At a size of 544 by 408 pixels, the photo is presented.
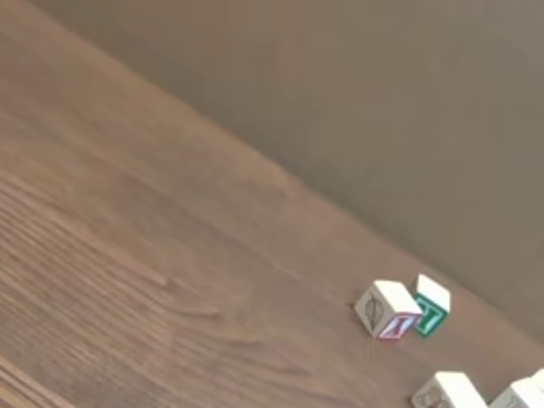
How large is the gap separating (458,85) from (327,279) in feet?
0.71

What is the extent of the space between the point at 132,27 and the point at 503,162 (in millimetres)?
375

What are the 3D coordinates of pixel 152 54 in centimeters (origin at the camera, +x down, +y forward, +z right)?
(-14.9, 65.8, -11.9)

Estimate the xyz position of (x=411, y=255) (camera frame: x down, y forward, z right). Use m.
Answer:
(0.048, 0.637, 0.131)

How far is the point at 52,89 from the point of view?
0.52 metres

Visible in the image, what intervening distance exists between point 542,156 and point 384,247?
15.7cm

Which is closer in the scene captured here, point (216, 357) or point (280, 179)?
point (216, 357)

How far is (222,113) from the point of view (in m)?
0.66

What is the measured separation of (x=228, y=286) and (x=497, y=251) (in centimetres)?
30.7

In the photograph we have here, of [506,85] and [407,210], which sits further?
[407,210]

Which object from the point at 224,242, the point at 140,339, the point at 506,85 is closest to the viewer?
the point at 140,339

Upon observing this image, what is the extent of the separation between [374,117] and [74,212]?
31.0 centimetres

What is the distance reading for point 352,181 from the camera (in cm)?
64.5

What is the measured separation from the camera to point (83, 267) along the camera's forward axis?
0.37 m

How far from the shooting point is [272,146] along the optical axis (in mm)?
657

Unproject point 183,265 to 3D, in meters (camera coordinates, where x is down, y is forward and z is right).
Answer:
(0.039, 0.427, -0.057)

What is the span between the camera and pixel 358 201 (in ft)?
2.13

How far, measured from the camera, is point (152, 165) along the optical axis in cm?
51.1

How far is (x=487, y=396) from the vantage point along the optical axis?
1.624 feet

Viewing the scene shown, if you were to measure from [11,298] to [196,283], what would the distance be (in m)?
0.12

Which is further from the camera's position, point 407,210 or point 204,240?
point 407,210

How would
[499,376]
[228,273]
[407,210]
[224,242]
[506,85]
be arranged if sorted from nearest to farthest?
1. [228,273]
2. [224,242]
3. [499,376]
4. [506,85]
5. [407,210]

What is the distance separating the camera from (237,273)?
45.1 centimetres
